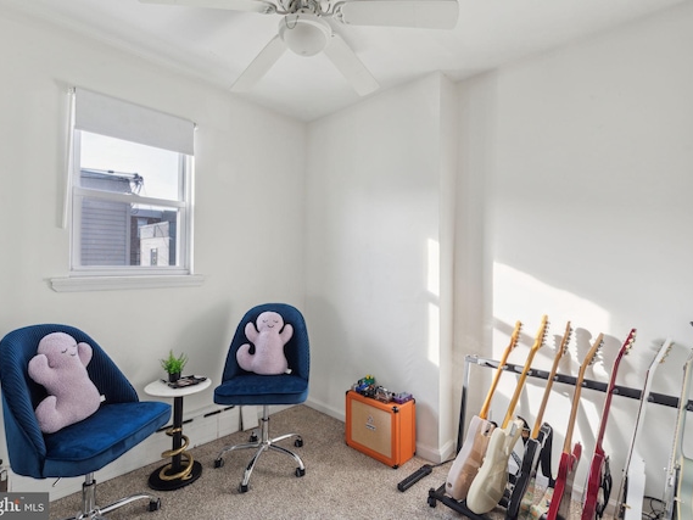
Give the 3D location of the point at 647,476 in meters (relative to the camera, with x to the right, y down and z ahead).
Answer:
(1.47, 1.06, 1.77)

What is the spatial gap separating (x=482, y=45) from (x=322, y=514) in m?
2.65

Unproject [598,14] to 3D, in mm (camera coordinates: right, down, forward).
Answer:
(1239, -1208, 1786)

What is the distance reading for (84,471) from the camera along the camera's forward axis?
152cm

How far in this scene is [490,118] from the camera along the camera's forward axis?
232 cm

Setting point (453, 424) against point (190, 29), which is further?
point (453, 424)

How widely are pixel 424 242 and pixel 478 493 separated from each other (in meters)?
1.40

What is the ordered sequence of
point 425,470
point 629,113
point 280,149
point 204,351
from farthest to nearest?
point 280,149 > point 204,351 > point 425,470 > point 629,113

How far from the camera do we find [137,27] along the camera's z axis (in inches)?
79.5

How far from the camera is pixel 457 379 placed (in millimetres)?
2447

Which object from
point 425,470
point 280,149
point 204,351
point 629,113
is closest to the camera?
point 629,113

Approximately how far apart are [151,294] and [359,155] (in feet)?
5.74

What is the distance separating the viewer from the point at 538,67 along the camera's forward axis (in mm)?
2120

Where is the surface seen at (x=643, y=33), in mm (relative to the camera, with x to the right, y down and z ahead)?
(1465, -1116, 1786)

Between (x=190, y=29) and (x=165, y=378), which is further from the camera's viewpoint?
(x=165, y=378)

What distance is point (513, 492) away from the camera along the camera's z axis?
164cm

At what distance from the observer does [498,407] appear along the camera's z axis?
7.41 ft

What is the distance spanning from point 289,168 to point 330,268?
0.94 m

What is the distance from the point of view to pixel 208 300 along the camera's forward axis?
8.75 feet

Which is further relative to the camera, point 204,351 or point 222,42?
point 204,351

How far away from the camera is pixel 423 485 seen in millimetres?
2086

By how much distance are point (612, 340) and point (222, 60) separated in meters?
2.74

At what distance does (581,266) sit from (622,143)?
2.13ft
